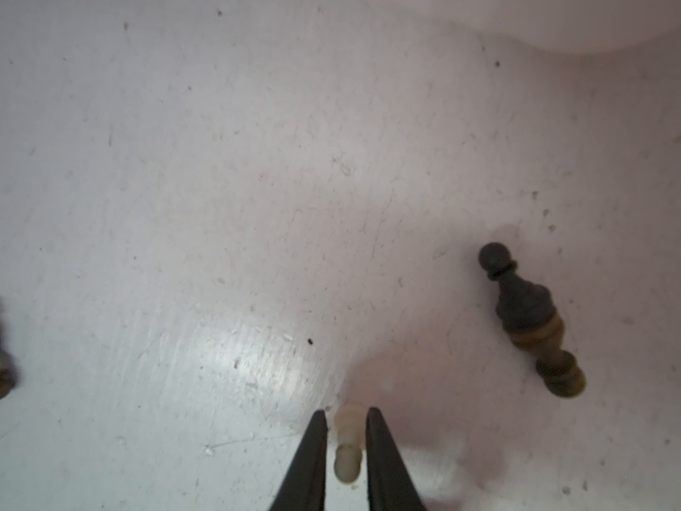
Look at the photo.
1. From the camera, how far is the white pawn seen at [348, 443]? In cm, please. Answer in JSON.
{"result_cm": 10.1}
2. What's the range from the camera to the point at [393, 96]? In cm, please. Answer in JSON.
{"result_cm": 9.8}
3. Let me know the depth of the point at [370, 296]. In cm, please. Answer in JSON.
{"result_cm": 10.6}
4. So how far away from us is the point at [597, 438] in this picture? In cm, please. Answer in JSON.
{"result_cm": 9.9}
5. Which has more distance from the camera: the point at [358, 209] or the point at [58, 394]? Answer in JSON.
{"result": "point at [58, 394]"}
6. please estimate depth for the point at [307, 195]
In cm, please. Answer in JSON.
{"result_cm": 10.5}
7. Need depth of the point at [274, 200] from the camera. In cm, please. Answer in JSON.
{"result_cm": 10.6}
